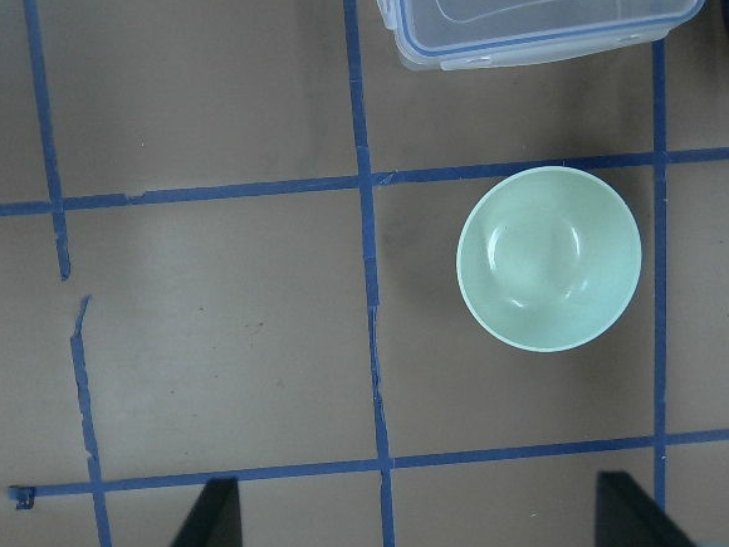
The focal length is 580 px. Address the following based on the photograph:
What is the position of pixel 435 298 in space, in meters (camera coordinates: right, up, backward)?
(0.059, -0.021, -0.481)

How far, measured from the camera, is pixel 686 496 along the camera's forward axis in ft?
1.663

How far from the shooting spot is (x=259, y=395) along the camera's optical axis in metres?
0.491

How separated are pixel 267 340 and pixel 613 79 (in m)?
0.347

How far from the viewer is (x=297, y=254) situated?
0.475 m

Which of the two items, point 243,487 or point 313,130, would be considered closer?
point 313,130

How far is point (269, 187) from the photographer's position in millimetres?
467

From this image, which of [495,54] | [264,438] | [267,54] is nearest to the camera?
[495,54]

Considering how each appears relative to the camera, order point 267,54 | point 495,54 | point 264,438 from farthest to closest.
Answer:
point 264,438, point 267,54, point 495,54

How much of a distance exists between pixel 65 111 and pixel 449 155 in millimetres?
302

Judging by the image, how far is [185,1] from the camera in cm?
44.7

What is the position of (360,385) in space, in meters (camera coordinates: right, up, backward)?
(-0.004, -0.094, -0.490)

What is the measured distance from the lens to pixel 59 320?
18.88 inches

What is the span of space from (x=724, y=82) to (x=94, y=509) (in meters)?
0.629

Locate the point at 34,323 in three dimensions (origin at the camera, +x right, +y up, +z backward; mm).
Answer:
(-270, -41, -480)

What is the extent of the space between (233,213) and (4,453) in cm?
28.5

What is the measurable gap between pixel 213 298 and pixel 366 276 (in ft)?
0.415

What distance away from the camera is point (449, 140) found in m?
0.464

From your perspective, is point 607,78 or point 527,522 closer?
point 607,78

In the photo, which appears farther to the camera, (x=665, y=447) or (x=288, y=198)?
(x=665, y=447)

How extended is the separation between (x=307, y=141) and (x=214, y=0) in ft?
0.412

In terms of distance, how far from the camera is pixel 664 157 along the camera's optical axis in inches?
18.36

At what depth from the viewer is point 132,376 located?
487 mm
